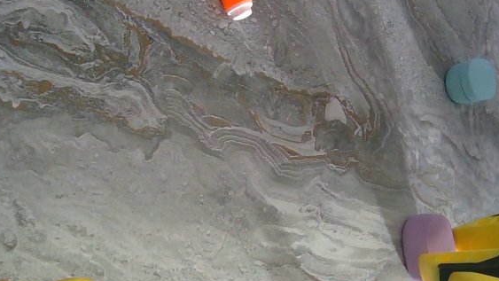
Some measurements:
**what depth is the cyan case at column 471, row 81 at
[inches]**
That's 12.5 in.

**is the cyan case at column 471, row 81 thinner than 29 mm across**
No

